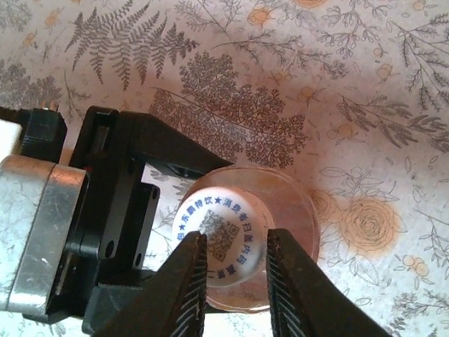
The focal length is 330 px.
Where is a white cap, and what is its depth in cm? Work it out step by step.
Location: (234, 219)
Edges: (194, 192), (257, 271)
Size in the image = sqrt((257 - 194)^2 + (271 - 192)^2) = 101 px
True size ≈ 3.2 cm
Depth = focal length * true size / size in the image = 330 * 3.2 / 101 = 10.5 cm
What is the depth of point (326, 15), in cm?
30.8
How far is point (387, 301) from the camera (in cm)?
24.6
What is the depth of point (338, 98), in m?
0.29
